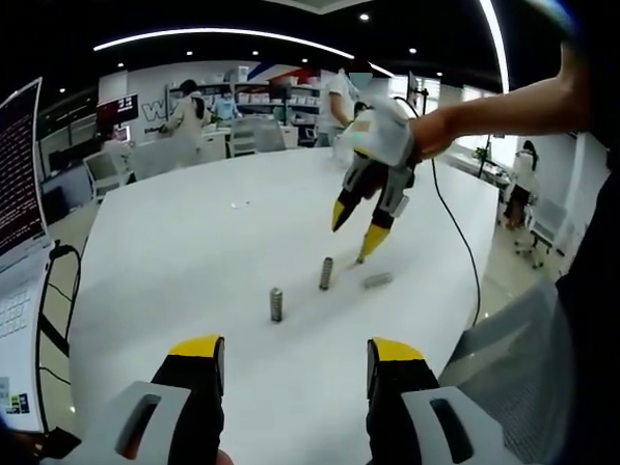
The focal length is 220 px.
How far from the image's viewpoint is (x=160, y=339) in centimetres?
22.1

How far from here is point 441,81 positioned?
149.80 inches

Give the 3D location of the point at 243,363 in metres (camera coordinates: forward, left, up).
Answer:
(0.219, 0.078, -0.156)

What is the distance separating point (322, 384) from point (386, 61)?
21.053 feet

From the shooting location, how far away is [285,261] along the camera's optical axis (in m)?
0.393

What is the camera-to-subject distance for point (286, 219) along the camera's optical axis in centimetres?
52.7

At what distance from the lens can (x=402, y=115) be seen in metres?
0.196

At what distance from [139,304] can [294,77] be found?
649.6 cm

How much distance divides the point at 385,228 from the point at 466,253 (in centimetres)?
35.3

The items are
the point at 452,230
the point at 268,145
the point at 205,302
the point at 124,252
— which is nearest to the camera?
the point at 205,302

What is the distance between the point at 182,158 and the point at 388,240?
126.4cm

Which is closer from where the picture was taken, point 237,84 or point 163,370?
point 163,370

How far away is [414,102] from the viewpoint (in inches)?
72.11

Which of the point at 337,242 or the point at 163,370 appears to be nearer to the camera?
the point at 163,370

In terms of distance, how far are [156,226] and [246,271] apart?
0.314 meters

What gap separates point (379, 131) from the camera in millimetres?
212

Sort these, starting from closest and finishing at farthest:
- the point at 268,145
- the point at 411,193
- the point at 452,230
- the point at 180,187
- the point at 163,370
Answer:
the point at 163,370
the point at 452,230
the point at 180,187
the point at 411,193
the point at 268,145

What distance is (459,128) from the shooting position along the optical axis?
0.727 ft

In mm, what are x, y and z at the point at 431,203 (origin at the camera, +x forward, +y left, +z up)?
(716, -448, 108)

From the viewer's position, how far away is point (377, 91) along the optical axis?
5134mm

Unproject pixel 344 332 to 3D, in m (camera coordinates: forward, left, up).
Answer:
(0.271, -0.047, -0.134)

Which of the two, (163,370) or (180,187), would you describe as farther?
(180,187)

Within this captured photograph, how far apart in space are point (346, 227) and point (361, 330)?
278 millimetres
